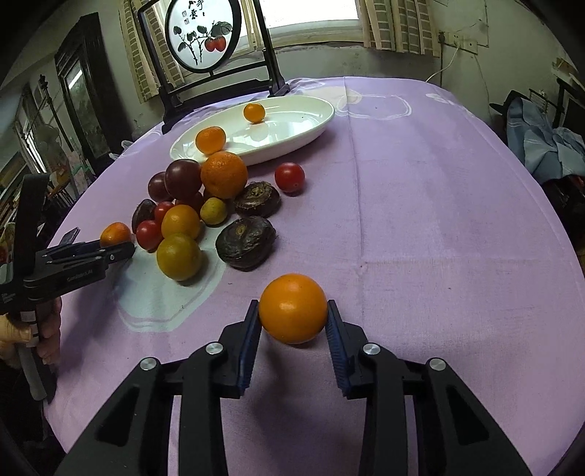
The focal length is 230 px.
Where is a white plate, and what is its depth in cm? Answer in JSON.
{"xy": [295, 121], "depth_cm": 32.6}
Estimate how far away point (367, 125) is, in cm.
27.8
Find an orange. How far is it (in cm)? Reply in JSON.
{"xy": [293, 303], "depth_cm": 10.1}
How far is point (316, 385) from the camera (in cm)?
10.7
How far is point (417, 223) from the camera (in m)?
0.160
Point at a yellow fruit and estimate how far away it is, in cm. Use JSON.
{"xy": [179, 256], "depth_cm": 15.0}
